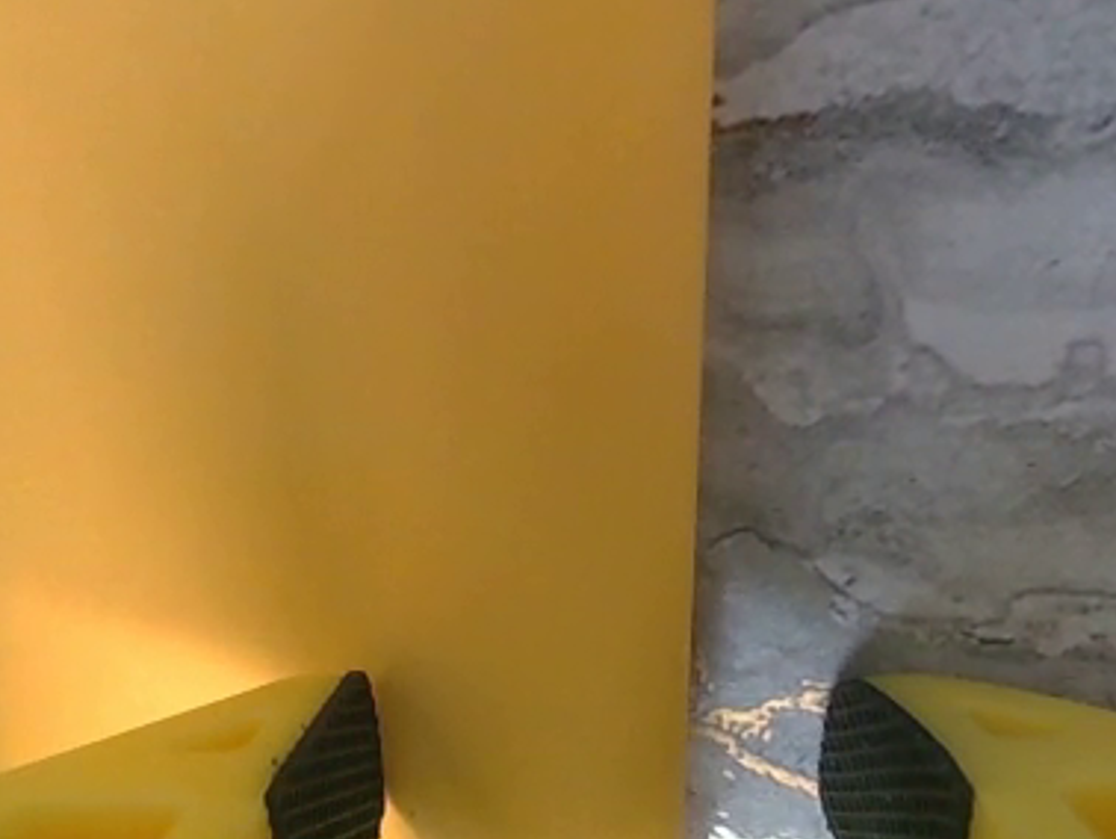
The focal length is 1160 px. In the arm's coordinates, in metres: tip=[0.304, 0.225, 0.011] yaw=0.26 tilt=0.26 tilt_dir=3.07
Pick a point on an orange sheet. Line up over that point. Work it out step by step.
Orange sheet: at (184, 42)
Spot straight below the gripper: (619, 718)
Error right in the picture ~ -0.029 m
Error up in the picture ~ 0.054 m
Picture right, in the arm's axes = (cos(yaw), sin(yaw)) = (cos(0.26), sin(0.26)) = (0.966, 0.257)
Picture up, in the arm's axes = (-sin(yaw), cos(yaw)) = (-0.257, 0.966)
Move = error right * picture right + error up * picture up = -0.029 * (0.966, 0.257) + 0.054 * (-0.257, 0.966) = (-0.042, 0.045) m
Goal = tip + move = (0.304, 0.225) + (-0.042, 0.045) = (0.262, 0.270) m
Distance to move = sqrt((-0.042)**2 + 0.045**2) = 0.062 m
Already lined up (within 0.02 m)? 0.062 >= 0.02, so no
